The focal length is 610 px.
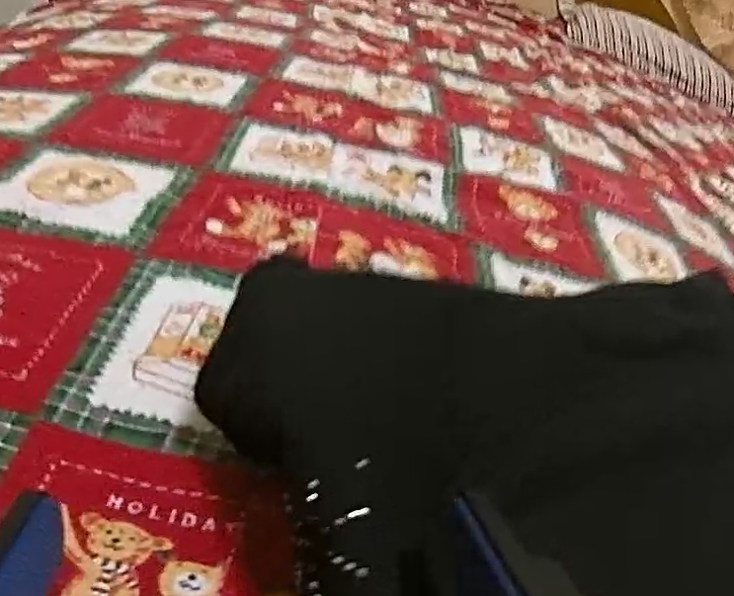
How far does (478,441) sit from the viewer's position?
0.15 meters

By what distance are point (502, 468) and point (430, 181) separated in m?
0.25

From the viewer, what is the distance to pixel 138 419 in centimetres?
17.4

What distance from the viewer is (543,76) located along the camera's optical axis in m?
0.80

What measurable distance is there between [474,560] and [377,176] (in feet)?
0.96

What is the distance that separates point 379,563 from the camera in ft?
0.38

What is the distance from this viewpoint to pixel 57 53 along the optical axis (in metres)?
0.44

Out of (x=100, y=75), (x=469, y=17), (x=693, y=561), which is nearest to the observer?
(x=693, y=561)

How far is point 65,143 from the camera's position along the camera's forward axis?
0.999 ft

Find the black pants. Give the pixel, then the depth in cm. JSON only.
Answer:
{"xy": [544, 416], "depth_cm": 16.8}

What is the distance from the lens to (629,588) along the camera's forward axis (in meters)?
0.13

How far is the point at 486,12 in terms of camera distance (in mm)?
1250

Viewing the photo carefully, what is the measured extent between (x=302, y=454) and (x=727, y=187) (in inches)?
28.41

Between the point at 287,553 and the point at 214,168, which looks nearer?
the point at 287,553

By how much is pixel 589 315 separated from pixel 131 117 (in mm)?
294

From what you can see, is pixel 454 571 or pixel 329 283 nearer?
pixel 454 571

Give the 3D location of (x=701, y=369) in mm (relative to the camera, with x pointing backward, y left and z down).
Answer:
(-211, -133, 25)

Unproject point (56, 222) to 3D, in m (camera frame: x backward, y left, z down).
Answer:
(-0.241, 0.135, -0.035)
